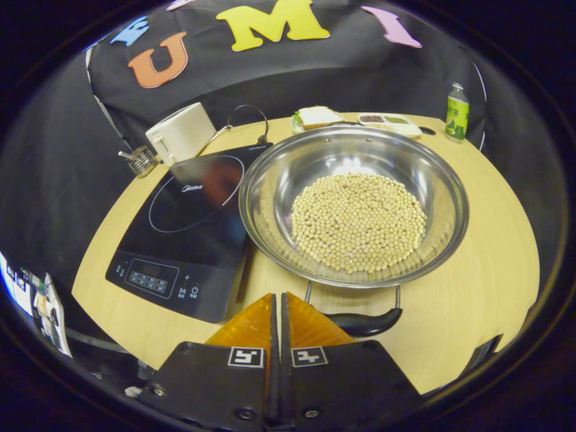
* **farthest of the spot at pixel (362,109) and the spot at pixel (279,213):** the spot at pixel (362,109)
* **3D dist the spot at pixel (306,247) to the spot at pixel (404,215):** 14.3 cm
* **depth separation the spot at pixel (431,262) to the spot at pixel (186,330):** 4.7 cm
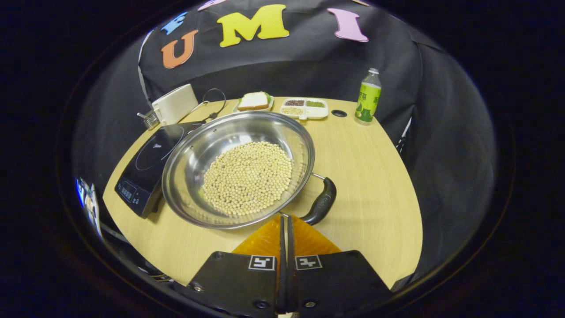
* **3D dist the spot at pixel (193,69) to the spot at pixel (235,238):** 91.4 cm
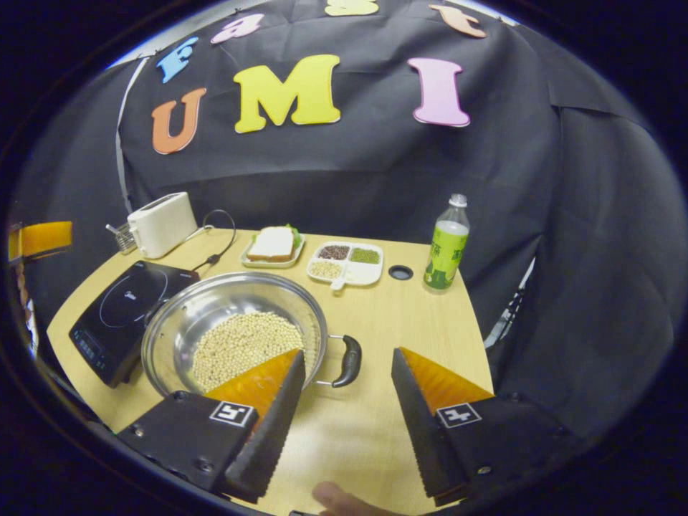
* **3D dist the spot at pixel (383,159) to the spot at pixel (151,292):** 70.7 cm
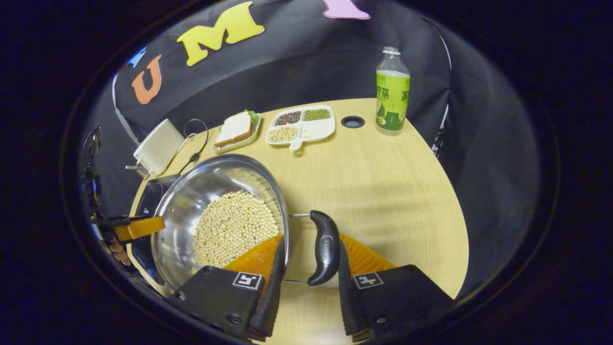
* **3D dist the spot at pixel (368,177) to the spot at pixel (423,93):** 56.9 cm
